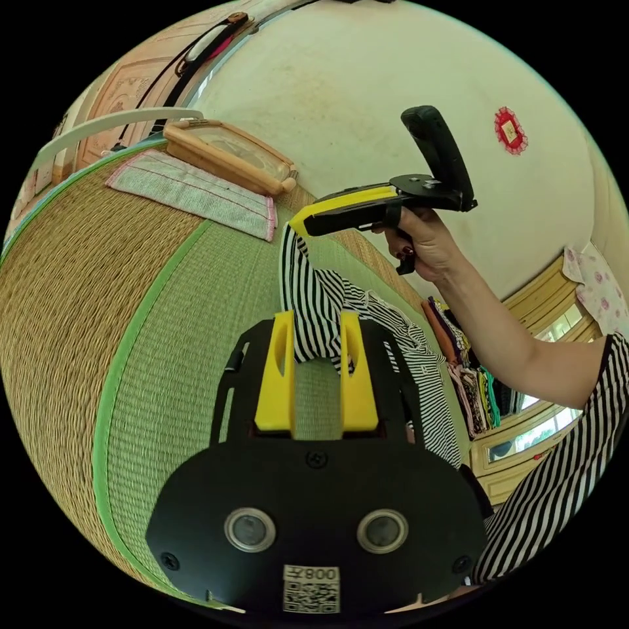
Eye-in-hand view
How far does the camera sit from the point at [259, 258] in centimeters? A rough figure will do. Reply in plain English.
Roughly 34 centimetres.
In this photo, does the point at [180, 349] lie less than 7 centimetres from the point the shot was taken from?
Nope
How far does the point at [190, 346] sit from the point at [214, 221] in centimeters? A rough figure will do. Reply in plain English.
approx 26 centimetres
